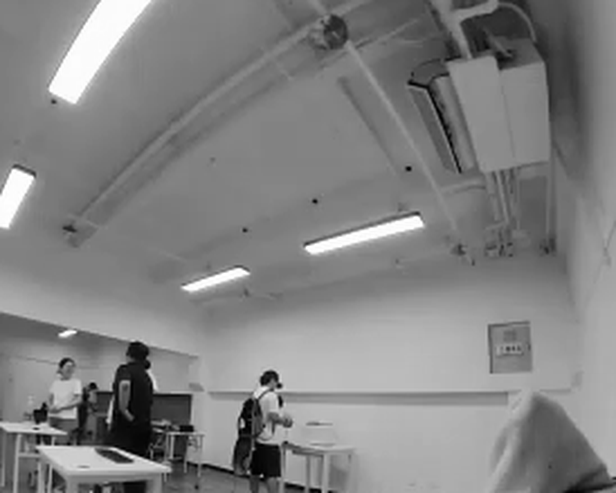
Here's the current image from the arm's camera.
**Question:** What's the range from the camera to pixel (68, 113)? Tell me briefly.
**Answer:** Measured from the camera, pixel (68, 113) is 2.8 m away.

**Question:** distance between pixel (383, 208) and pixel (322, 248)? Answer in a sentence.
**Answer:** The real-world distance between pixel (383, 208) and pixel (322, 248) is approximately 0.9 m.

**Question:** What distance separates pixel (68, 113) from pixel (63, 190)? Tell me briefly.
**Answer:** Between pixel (68, 113) and pixel (63, 190), the distance is 1.2 m.

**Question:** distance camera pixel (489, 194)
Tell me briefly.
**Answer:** The camera's distance to pixel (489, 194) comes out to 3.3 m.

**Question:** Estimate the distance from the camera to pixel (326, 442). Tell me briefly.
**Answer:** The camera's distance to pixel (326, 442) comes out to 3.8 m.

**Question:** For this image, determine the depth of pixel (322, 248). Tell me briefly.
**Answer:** The scene depth at pixel (322, 248) is 3.6 m.

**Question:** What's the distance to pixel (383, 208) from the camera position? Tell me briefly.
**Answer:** The range from the camera to pixel (383, 208) is 3.9 m.

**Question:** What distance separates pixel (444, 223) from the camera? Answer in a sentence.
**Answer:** The estimated depth of pixel (444, 223) from the camera is 3.9 m.

